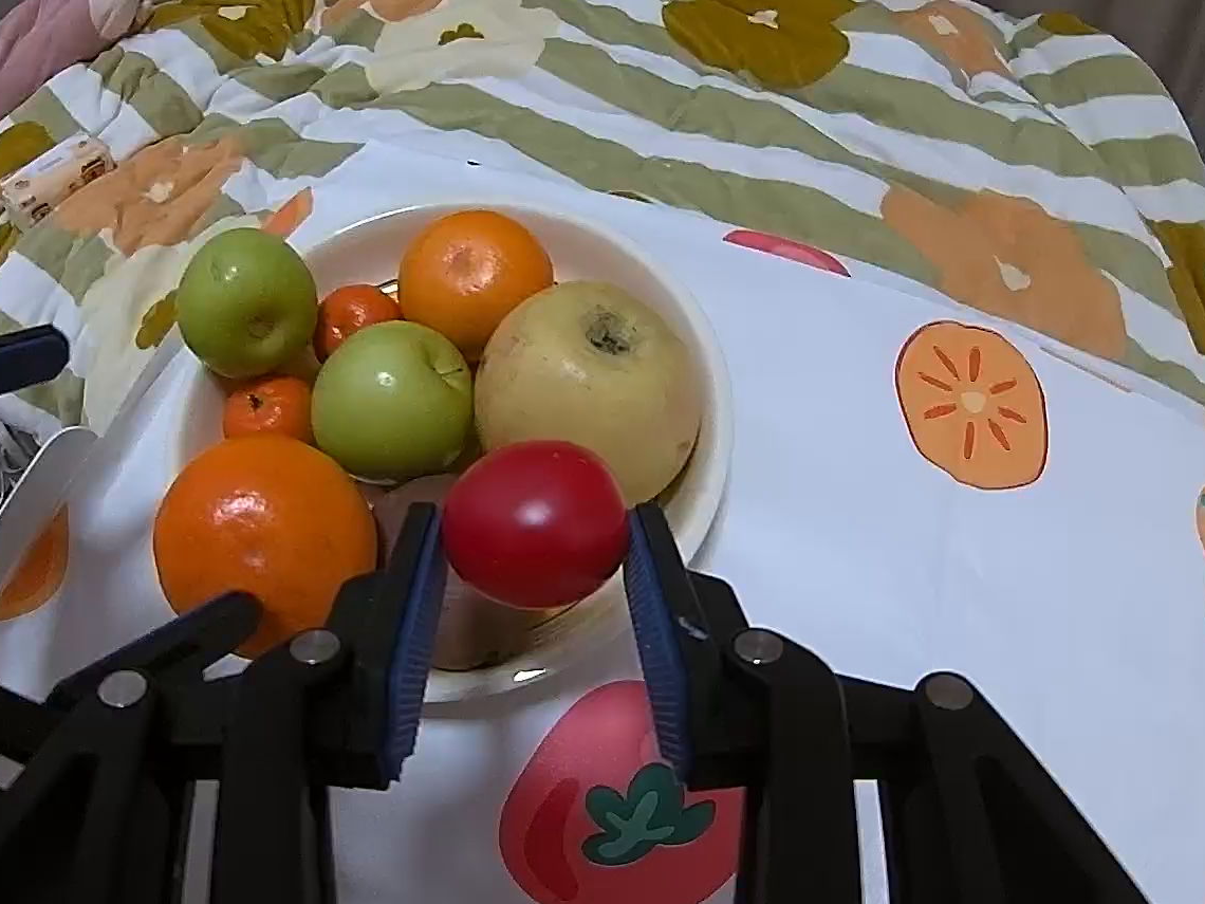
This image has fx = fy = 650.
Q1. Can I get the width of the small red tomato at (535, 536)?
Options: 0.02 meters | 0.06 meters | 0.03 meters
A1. 0.03 meters

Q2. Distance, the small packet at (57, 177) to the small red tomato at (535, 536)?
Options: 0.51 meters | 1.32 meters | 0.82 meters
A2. 0.82 meters

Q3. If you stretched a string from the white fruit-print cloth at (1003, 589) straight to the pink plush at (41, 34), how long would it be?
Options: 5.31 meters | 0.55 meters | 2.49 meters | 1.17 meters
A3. 1.17 meters

